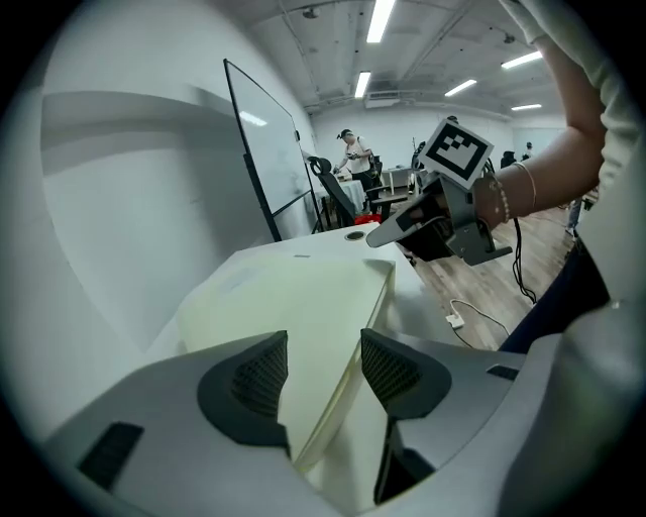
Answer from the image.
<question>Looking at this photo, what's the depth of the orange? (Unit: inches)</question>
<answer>not in this picture</answer>
<question>So how far away from us is the spot at <384, 356> in this picture? (Unit: inches)</question>
<answer>2.6</answer>
<question>Let me know the depth of the spot at <189, 184>. (Unit: inches)</question>
<answer>21.0</answer>
<question>If I'm looking through this camera, how far away is the whiteboard? (Unit: inches)</question>
<answer>28.8</answer>
